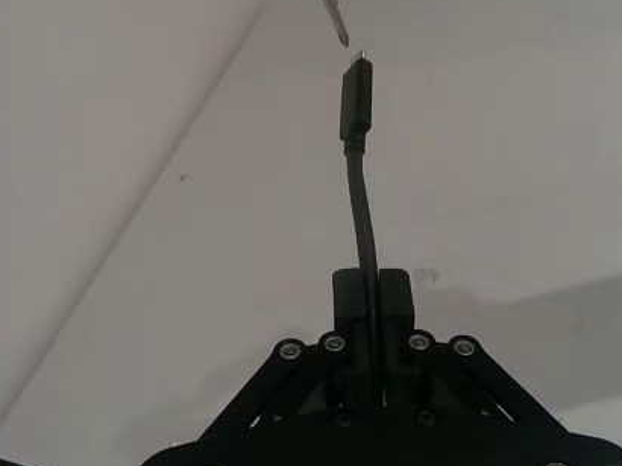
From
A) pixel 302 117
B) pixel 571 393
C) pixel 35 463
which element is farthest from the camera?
pixel 302 117

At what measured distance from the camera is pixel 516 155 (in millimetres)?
423

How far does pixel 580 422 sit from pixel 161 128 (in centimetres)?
49.7

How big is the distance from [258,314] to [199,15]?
425 mm

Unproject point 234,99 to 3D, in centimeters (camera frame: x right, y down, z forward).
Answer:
(-8.1, -14.2, 63.6)

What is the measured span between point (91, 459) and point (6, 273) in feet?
0.61

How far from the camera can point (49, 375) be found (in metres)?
0.46

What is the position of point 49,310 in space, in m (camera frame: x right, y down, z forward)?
(-0.224, 0.066, 0.528)

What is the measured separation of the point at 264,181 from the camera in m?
0.52

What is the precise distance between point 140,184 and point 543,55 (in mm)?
400

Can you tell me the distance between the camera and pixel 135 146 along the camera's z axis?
2.004ft

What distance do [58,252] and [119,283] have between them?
75 mm

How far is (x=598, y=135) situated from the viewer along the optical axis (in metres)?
0.41

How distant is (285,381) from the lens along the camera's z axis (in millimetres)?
142

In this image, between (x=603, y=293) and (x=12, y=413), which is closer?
(x=603, y=293)

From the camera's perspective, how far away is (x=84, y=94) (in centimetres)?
56.2

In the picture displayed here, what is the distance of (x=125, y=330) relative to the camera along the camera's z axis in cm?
45.9

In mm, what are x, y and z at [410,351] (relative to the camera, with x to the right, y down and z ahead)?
(24, 29, 146)

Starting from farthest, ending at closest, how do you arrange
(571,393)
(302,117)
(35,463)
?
(302,117) → (35,463) → (571,393)

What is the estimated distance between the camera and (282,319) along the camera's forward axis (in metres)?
0.41

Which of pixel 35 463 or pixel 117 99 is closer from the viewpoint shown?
pixel 35 463

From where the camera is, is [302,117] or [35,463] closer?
[35,463]

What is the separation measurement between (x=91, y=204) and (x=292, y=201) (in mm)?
205
